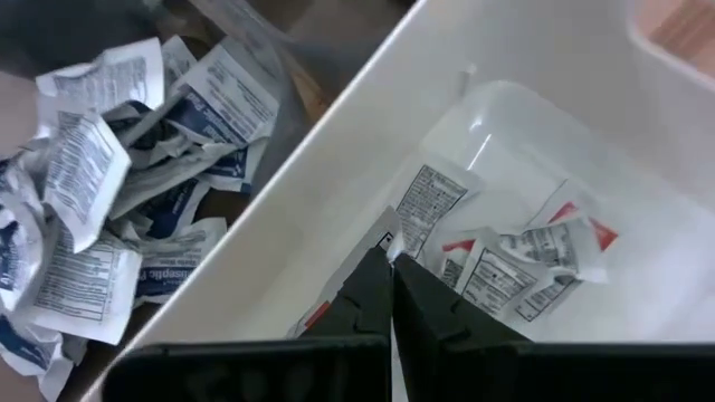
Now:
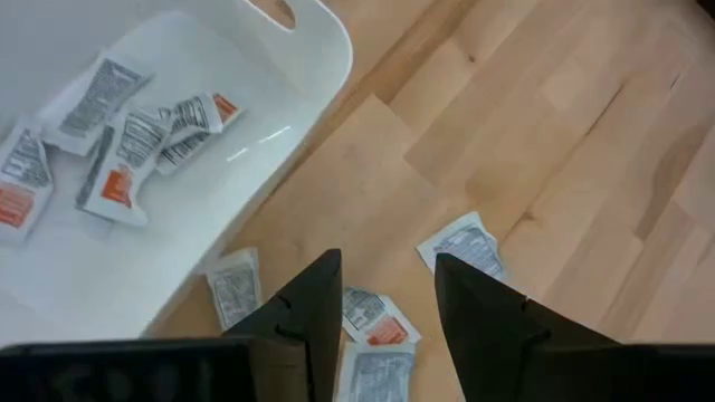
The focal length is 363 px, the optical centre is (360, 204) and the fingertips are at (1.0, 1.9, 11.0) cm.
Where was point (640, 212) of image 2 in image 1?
out of view
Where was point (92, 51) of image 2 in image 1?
[401, 150]
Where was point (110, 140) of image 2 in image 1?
[456, 280]
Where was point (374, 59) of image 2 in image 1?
out of view
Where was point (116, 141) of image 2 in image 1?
[461, 283]
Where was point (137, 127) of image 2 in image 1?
[496, 271]
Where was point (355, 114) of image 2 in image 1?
out of view
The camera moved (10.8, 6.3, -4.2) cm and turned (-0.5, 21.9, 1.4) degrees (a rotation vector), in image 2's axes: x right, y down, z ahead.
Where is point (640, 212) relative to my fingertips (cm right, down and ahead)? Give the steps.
Same point in image 1: out of view, so can't triangulate
Estimated depth ≈ 26.9 cm
Right of the camera ≈ 21.1 cm
Down from the camera ≈ 0.6 cm
From the fingertips = (right, down, depth) − fingertips = (21.1, 0.6, 26.9) − (1.0, 1.9, 11.0) = (20.1, -1.3, 15.9) cm
Between the fingers? no
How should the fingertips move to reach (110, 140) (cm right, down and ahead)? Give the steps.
Same point in image 1: (456, 280)
Lens distortion: small
Without the rotation = (456, 280) rotated by (0.5, -21.9, -1.4) degrees = (317, 274)
Shift in x = 317 − 110 = 207 px
Pixels from centre = 317 − 360 = -43 px
Depth = (focal length × move right − pixels from centre × move ahead) ÷ shift = (363 × 10.8 − (-43) × (-4.2)) ÷ 207 = (3920.4 − 180.6) ÷ 207 = 3739.8 ÷ 207 = 18.1 cm
Right of the camera ≈ -12.7 cm
Down from the camera ≈ -3.3 cm
From the fingertips = (right, down, depth) − fingertips = (-12.7, -3.3, 18.1) − (1.0, 1.9, 11.0) = (-13.7, -5.2, 7.1) cm
Between the fingers? no
